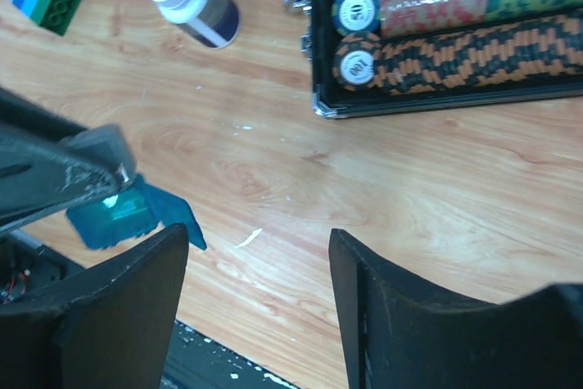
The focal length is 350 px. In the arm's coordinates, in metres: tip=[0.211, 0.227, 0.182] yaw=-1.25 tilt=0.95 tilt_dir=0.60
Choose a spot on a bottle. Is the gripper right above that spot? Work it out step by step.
Bottle: pixel (205, 15)
Where the gripper would land: (334, 214)
Offset right in the image ≈ -0.097 m
Offset up in the image ≈ 0.168 m
Image right, in the arm's axes = (cos(yaw), sin(yaw)) = (cos(-1.25), sin(-1.25)) = (0.315, -0.949)
Image up, in the arm's axes = (-sin(yaw), cos(yaw)) = (0.949, 0.315)
Move = offset right × image right + offset up × image up = -0.097 × (0.315, -0.949) + 0.168 × (0.949, 0.315) = (0.129, 0.145) m
New position = tip + move = (0.211, 0.227) + (0.129, 0.145) = (0.340, 0.372) m
Length of the move = √(0.129² + 0.145²) = 0.194 m
Lined up (within 0.02 m)? 0.194 ≥ 0.02, so no
